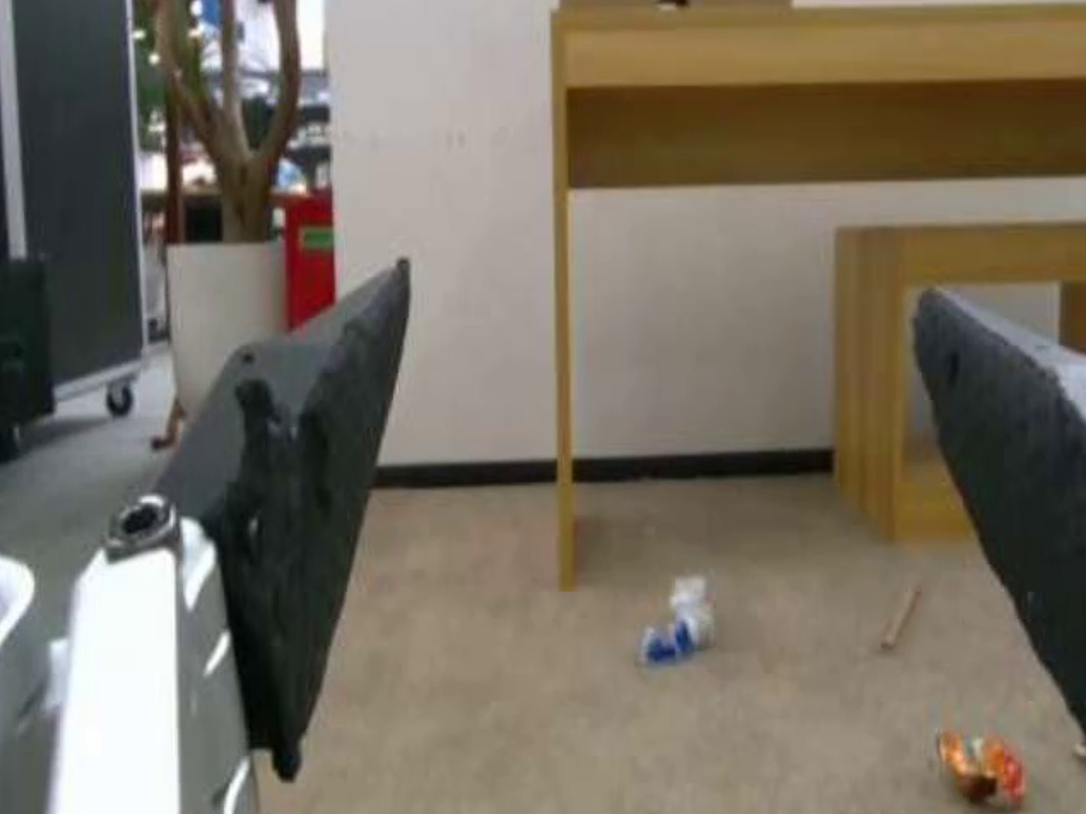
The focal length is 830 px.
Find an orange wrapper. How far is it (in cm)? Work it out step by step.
Location: (982, 765)
Opposite edges: (942, 765), (1025, 778)
Apparent span = √((1025 - 942)² + (778 - 765)²) = 84 px
True span ≈ 9.0 cm
Depth = focal length × true span / apparent span = 830 × 9.0 / 84 = 88.9 cm
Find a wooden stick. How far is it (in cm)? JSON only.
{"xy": [902, 613], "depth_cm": 130.8}
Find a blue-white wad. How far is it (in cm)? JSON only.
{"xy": [676, 623], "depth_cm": 122.9}
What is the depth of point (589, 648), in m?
1.26
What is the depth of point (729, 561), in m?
1.56
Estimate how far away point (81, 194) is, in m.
2.61
